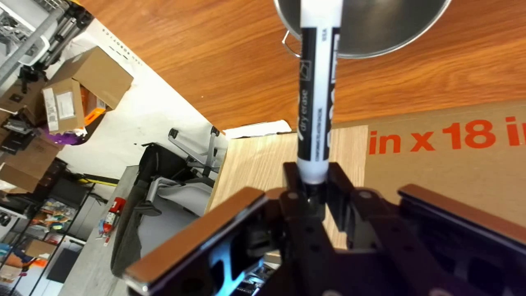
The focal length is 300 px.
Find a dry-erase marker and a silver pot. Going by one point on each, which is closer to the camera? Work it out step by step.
Dry-erase marker: pixel (320, 21), depth ≈ 12.4 cm
Silver pot: pixel (382, 23), depth ≈ 20.6 cm
Depths: 12.4 < 20.6
Answer: dry-erase marker
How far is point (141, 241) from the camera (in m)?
1.873
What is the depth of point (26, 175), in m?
2.212
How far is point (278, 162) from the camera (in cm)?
41.3
